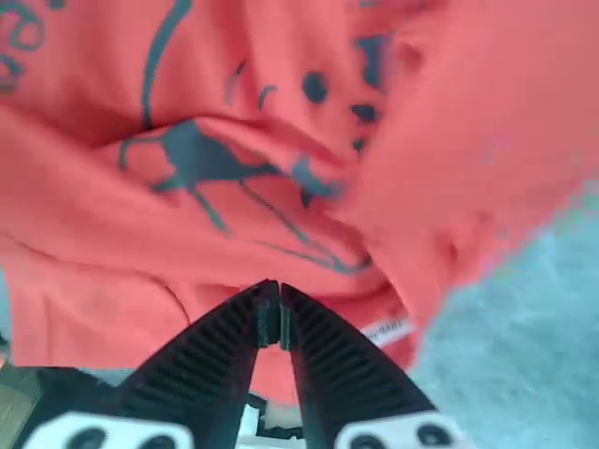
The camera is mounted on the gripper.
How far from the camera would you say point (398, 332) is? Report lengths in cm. ~18.9 cm.
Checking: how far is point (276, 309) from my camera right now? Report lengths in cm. ~12.2 cm.
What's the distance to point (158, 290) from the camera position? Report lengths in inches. ~7.9 in.
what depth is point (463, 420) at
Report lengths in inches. ~10.4 in.
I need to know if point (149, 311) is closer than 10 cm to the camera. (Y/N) N.
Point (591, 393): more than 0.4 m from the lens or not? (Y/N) N.
